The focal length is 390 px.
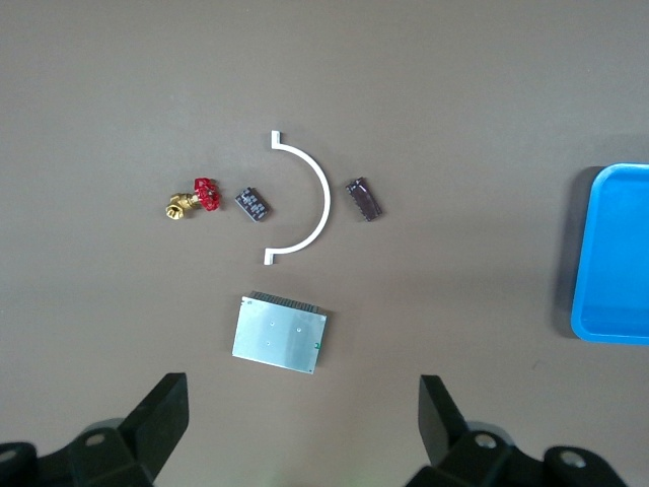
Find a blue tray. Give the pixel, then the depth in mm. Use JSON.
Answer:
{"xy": [608, 304], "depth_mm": 605}

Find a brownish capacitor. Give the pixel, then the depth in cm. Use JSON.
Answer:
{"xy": [363, 199], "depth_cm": 57.3}

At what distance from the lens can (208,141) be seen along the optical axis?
1.935 ft

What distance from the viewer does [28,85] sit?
1.921 feet

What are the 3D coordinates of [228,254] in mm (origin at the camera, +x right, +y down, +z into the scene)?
(-156, 10, 619)

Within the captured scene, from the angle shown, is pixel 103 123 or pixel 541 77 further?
pixel 103 123

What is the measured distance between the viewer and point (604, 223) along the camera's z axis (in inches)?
22.97

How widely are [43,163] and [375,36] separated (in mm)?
541

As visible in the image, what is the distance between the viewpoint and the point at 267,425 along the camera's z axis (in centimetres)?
66.7

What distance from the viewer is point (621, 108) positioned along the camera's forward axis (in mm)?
557

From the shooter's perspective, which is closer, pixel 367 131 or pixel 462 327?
pixel 367 131

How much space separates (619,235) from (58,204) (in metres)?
0.866

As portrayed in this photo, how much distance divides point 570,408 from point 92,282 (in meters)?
0.808

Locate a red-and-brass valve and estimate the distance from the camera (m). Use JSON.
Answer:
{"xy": [196, 198], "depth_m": 0.580}

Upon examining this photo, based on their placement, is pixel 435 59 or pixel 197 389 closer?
pixel 435 59

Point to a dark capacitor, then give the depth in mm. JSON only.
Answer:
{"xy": [254, 204], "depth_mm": 577}

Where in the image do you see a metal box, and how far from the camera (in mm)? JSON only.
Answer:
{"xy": [281, 333], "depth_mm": 597}

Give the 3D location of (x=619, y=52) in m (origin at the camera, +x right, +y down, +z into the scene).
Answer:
(0.407, -0.273, 0.545)

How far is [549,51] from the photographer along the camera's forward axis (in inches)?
21.57

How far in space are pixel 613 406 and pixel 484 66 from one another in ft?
1.890

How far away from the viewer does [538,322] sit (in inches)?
24.31

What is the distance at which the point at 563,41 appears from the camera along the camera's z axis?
0.545 meters
